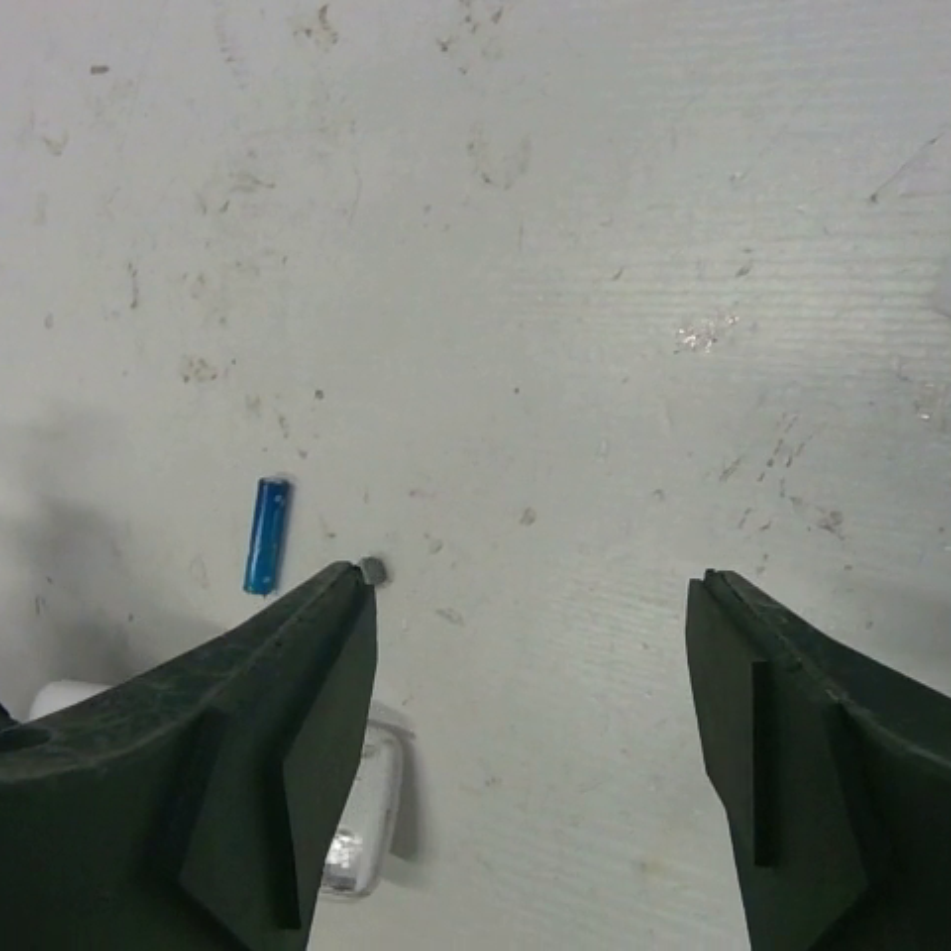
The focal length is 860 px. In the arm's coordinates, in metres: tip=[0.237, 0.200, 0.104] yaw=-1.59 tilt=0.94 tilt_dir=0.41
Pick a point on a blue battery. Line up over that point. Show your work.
Blue battery: pixel (276, 486)
Going straight down, the gripper lands at: (717, 524)
Offset right in the picture: about -0.161 m
Offset up in the picture: about 0.006 m
Picture right, in the arm's axes = (cos(yaw), sin(yaw)) = (cos(-1.59), sin(-1.59)) = (-0.019, -1.000)
Picture up, in the arm's axes = (-sin(yaw), cos(yaw)) = (1.000, -0.019)
Move = offset right * picture right + offset up * picture up = -0.161 * (-0.019, -1.000) + 0.006 * (1.000, -0.019) = (0.009, 0.161) m
Goal = tip + move = (0.237, 0.200) + (0.009, 0.161) = (0.246, 0.361) m
Distance to move = sqrt(0.009^2 + 0.161^2) = 0.161 m
Lined up already (within 0.02 m)? 0.161 >= 0.02, so no
